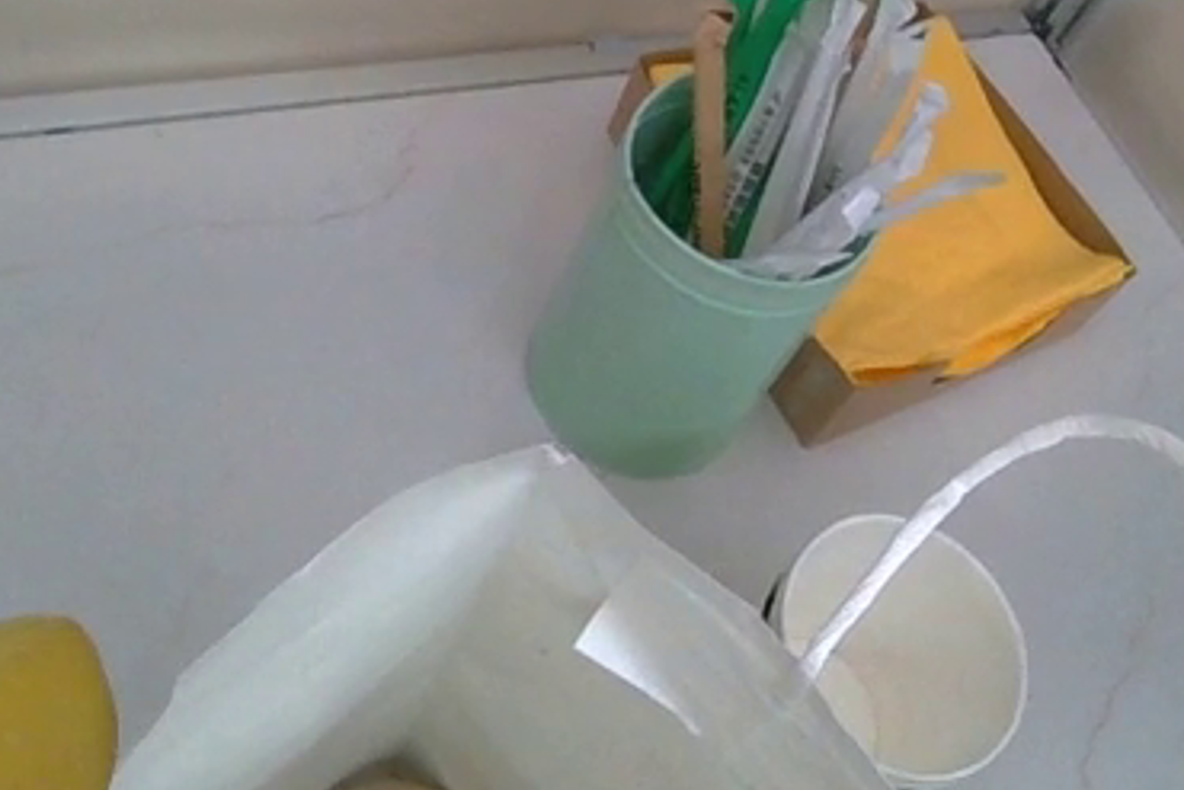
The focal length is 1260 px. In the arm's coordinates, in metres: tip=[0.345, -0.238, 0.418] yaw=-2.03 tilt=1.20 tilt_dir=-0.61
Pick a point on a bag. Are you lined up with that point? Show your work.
Bag: at (497, 631)
Spot straight below the gripper: below the image
Gap right in the image ≈ 0.020 m
Gap up in the image ≈ 0.097 m
Image right, in the arm's axes = (cos(yaw), sin(yaw)) = (cos(-2.03), sin(-2.03)) = (-0.443, -0.896)
Image up, in the arm's axes = (-sin(yaw), cos(yaw)) = (0.896, -0.443)
Move = gap right × image right + gap up × image up = 0.020 × (-0.443, -0.896) + 0.097 × (0.896, -0.443) = (0.078, -0.061) m
Goal = tip + move = (0.345, -0.238) + (0.078, -0.061) = (0.423, -0.299) m
Length of the move = √(0.078² + (-0.061)²) = 0.099 m
Lined up (within 0.02 m)? 0.099 ≥ 0.02, so no
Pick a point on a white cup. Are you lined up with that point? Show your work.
White cup: at (923, 679)
Spot straight below the gripper: below the image
Gap right in the image ≈ 0.194 m
Gap up in the image ≈ 0.143 m
Image right, in the arm's axes = (cos(yaw), sin(yaw)) = (cos(-2.03), sin(-2.03)) = (-0.443, -0.896)
Image up, in the arm's axes = (-sin(yaw), cos(yaw)) = (0.896, -0.443)
Move = gap right × image right + gap up × image up = 0.194 × (-0.443, -0.896) + 0.143 × (0.896, -0.443) = (0.042, -0.237) m
Goal = tip + move = (0.345, -0.238) + (0.042, -0.237) = (0.387, -0.475) m
Length of the move = √(0.042² + (-0.237)²) = 0.241 m
Lined up (within 0.02 m)? 0.241 ≥ 0.02, so no
